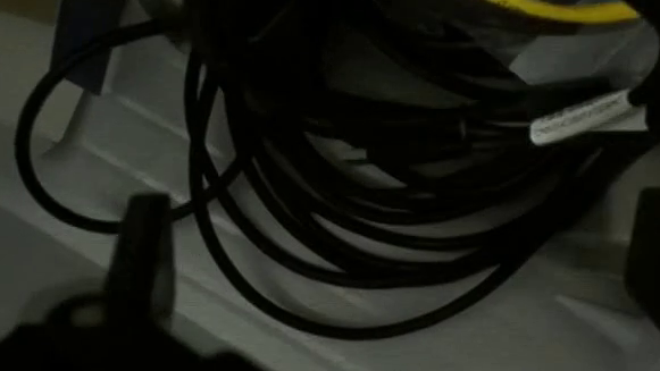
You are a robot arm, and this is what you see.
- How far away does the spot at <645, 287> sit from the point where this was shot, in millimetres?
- 161 mm from the camera.
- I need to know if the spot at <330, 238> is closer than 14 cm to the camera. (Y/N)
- N
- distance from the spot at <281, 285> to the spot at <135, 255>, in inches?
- That's roughly 9.1 in.
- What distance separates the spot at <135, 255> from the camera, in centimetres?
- Roughly 12.8 cm.
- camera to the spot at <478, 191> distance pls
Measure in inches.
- The depth is 12.0 in.
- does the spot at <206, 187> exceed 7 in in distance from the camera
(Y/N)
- Y
